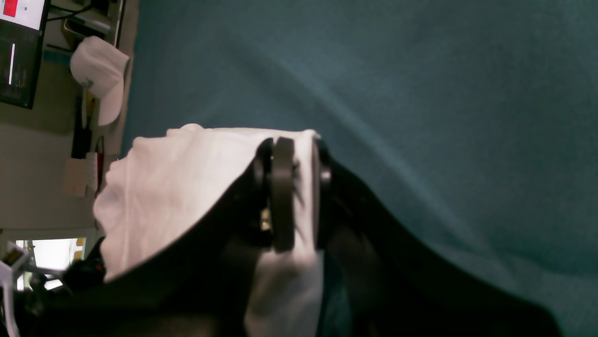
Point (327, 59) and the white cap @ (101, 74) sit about 61.1 centimetres from each other.
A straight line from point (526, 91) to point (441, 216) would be 4.9 centimetres long.
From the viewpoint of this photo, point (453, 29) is 9.6 centimetres away.
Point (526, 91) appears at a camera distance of 8.0 centimetres.
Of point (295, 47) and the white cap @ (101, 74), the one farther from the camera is the white cap @ (101, 74).
